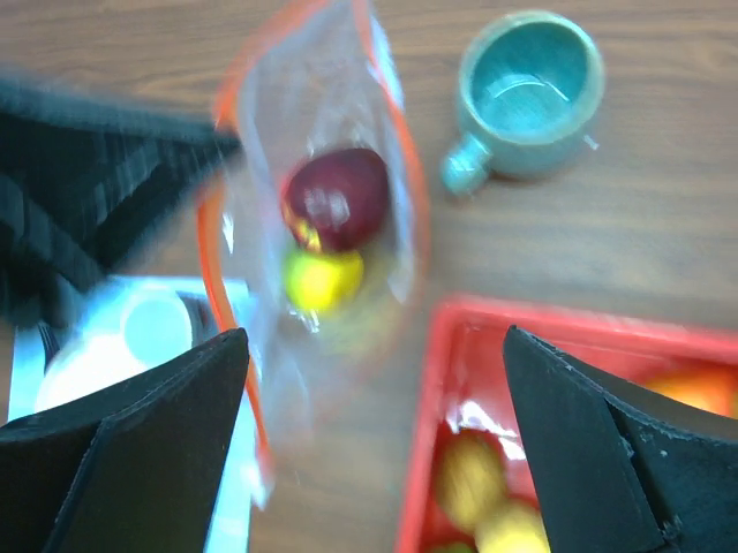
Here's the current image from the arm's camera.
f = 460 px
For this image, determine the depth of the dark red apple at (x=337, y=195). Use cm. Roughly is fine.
The camera is 32cm from the dark red apple at (x=337, y=195).
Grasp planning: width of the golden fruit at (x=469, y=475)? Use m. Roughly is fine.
I'd say 0.06m.
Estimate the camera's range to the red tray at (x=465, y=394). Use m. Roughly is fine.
0.39m or so.
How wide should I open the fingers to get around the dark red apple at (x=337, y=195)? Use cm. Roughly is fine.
Around 8cm across.
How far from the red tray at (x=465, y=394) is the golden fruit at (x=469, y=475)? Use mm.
My estimate is 70mm.
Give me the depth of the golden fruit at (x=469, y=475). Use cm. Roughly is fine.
The golden fruit at (x=469, y=475) sits about 35cm away.
